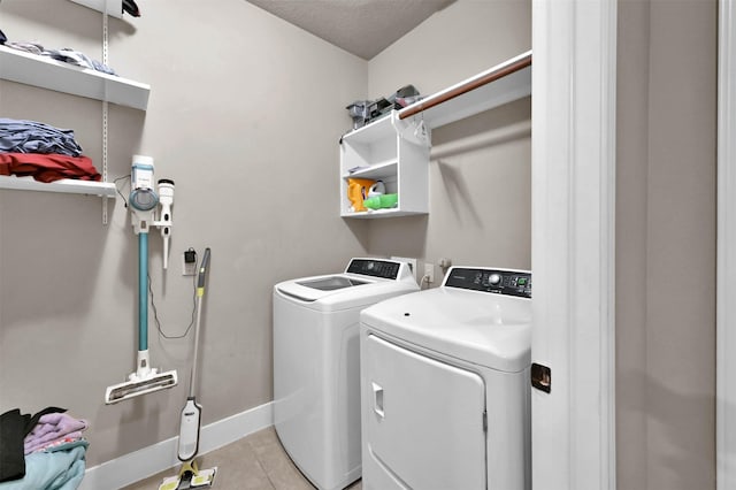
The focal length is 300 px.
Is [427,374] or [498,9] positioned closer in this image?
[427,374]

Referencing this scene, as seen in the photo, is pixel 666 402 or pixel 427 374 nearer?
pixel 666 402

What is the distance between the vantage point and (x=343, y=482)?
4.65 feet

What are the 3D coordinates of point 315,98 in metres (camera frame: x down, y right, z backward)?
(-1.09, -0.39, -2.20)

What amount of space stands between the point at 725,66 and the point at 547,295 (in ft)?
1.55

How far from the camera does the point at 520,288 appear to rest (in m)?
1.35

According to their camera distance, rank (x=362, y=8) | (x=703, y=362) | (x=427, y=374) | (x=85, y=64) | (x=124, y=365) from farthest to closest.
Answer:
(x=362, y=8), (x=124, y=365), (x=85, y=64), (x=427, y=374), (x=703, y=362)

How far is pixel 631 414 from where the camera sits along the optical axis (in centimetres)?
59

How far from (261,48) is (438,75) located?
118 centimetres

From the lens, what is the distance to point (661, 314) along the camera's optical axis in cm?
58

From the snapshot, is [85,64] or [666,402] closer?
[666,402]

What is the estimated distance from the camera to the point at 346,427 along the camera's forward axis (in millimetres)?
1413

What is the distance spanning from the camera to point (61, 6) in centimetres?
137

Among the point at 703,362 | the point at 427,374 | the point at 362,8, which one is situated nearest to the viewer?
the point at 703,362

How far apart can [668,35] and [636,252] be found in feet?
1.36

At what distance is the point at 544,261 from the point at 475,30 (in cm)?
173

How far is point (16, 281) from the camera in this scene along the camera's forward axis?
1.29 metres

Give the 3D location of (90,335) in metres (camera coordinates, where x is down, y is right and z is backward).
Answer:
(0.44, -1.35, -1.44)

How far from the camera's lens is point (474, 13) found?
174 cm

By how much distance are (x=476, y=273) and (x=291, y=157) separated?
57.0 inches

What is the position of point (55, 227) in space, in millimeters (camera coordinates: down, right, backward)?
(-83, -1447, -1371)

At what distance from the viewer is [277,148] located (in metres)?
2.02

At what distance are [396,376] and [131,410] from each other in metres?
1.48
